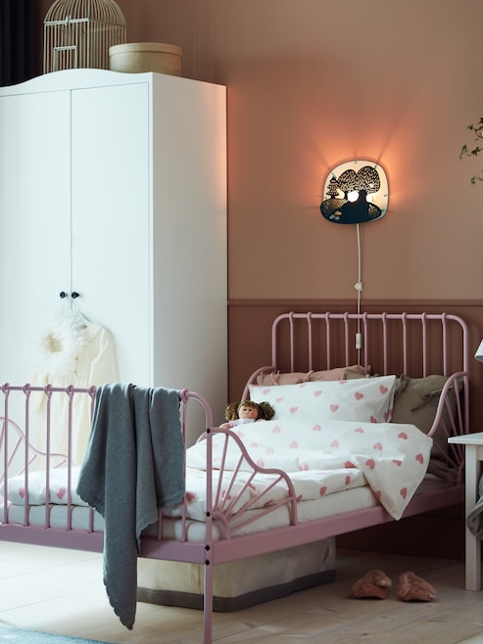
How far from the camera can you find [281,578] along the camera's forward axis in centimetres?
441

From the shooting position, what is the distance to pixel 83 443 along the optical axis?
5.17 m

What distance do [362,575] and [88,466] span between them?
59.8 inches

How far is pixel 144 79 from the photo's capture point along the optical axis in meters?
5.18

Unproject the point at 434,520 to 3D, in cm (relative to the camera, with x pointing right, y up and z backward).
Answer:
(84, -86, -515)

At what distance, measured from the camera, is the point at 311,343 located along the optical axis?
214 inches

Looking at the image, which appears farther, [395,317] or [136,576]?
[395,317]

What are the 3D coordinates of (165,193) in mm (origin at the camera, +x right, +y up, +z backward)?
(-336, 566, -5210)

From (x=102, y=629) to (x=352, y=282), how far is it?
6.89 feet

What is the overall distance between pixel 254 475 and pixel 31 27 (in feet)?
10.3

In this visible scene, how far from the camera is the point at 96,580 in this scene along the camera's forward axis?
4647mm

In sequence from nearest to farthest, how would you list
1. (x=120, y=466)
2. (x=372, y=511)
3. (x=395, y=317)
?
(x=120, y=466) < (x=372, y=511) < (x=395, y=317)

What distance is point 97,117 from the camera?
528 centimetres

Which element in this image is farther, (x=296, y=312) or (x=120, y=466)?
(x=296, y=312)

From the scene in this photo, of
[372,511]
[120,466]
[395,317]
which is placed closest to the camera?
[120,466]

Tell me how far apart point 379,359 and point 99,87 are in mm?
1740

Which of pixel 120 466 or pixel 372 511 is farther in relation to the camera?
pixel 372 511

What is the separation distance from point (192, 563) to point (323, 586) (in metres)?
0.97

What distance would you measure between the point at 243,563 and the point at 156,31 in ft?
9.42

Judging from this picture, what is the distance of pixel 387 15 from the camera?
5.25 m

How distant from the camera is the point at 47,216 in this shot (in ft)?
17.8

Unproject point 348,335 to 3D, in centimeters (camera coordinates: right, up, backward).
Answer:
(48, -6, -536)

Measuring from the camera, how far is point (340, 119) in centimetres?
537
